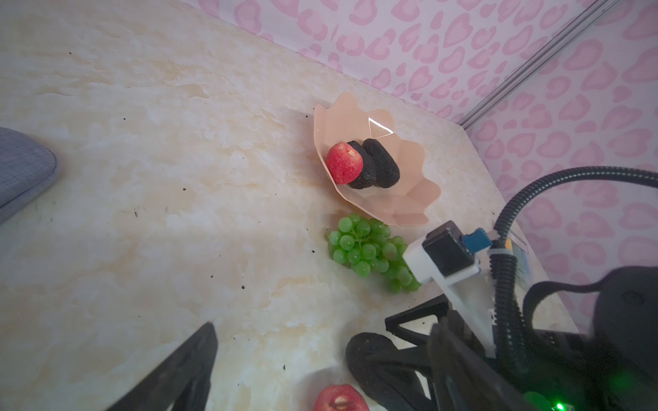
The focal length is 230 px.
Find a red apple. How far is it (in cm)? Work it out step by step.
Pixel: (343, 157)
Edges: (335, 144), (353, 180)
Size in the image = sqrt((353 - 335)^2 + (180 - 144)^2) = 40 px
Physical size ≈ 5.6 cm
Depth = focal length * physical size / size in the image = 230 * 5.6 / 40 = 32.2 cm
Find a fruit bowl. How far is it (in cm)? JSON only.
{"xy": [396, 204], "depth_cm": 40.7}
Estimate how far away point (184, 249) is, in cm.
24.3
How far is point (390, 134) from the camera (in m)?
0.464
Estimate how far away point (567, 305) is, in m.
0.603
